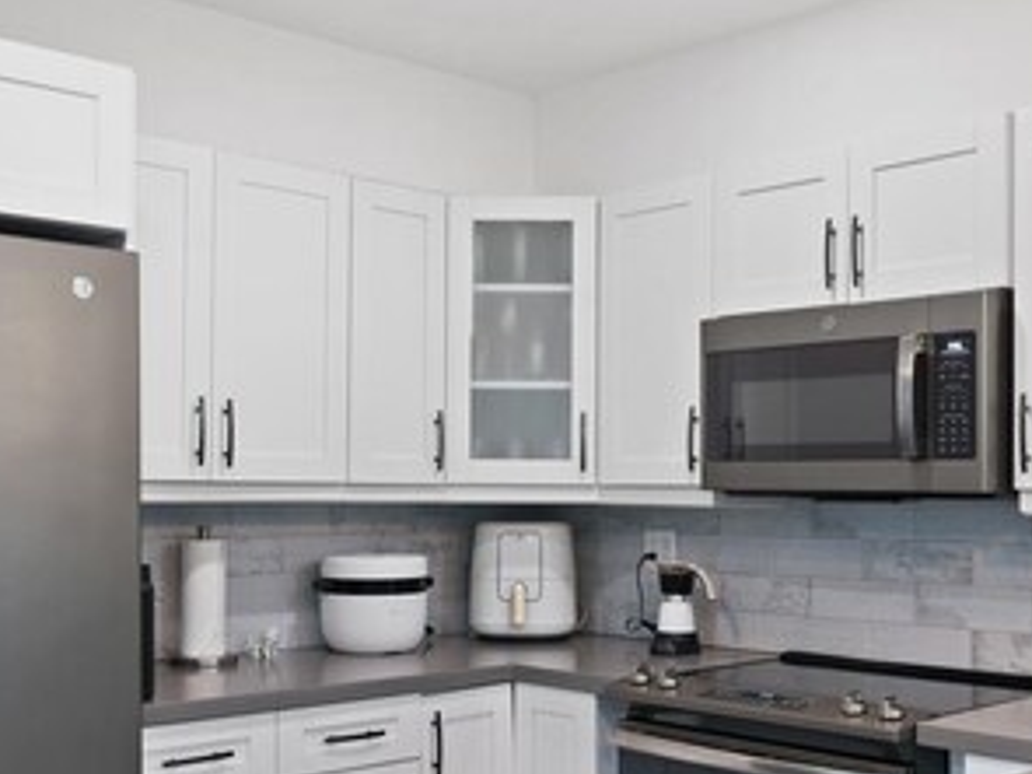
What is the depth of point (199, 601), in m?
3.338
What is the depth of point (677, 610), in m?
3.559
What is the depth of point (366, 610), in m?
3.549
